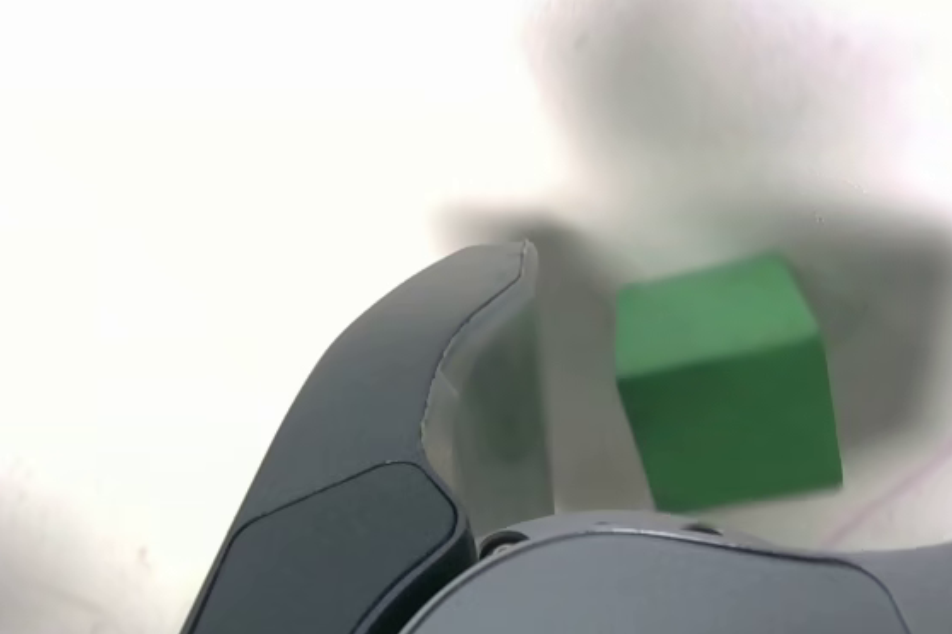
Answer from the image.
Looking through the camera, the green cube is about 5 inches away.
